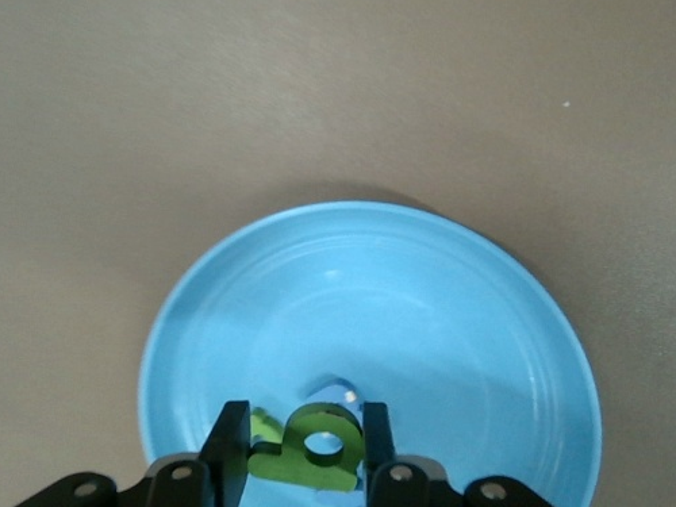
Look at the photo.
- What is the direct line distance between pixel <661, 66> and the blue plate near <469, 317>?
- 0.125m
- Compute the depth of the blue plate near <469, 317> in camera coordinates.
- 0.221m
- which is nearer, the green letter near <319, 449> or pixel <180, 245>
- the green letter near <319, 449>
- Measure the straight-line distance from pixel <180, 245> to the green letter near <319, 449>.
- 0.130m
